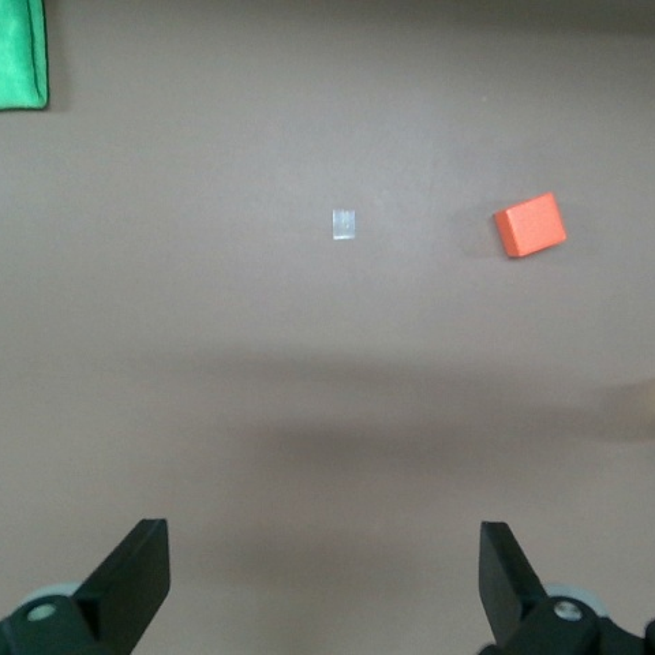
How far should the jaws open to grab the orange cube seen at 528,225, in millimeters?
Something like 58 millimeters.

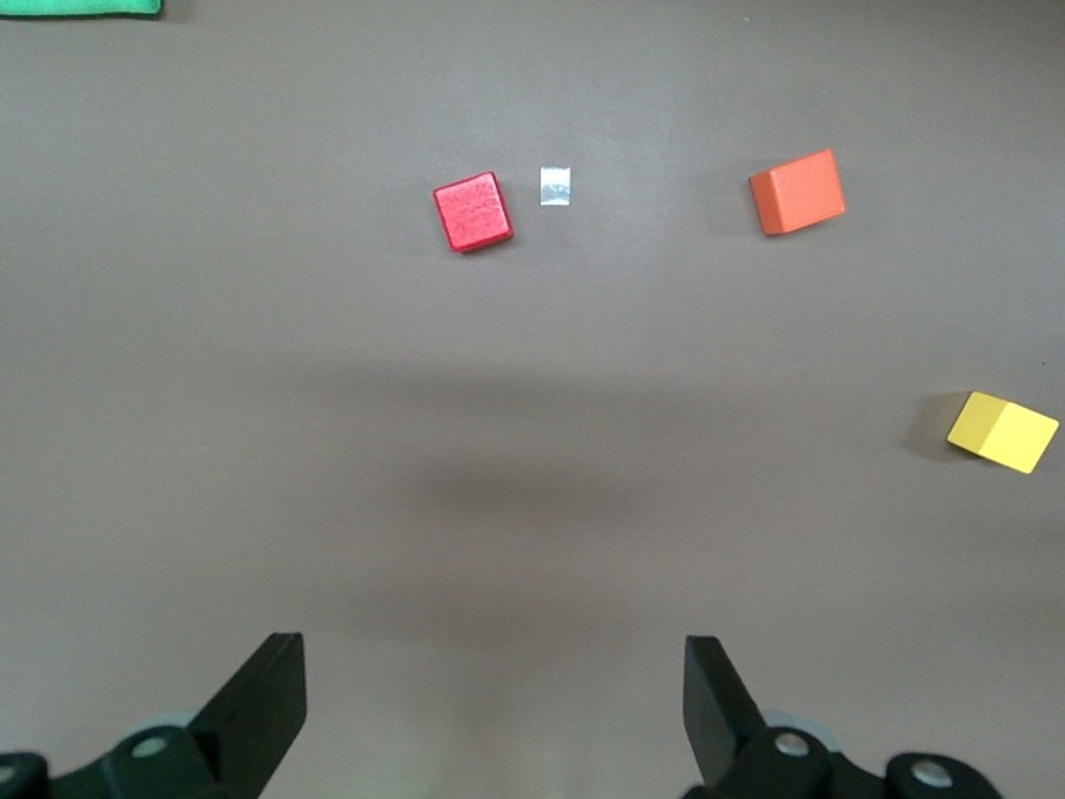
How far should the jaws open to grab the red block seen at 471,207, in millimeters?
Something like 52 millimeters.

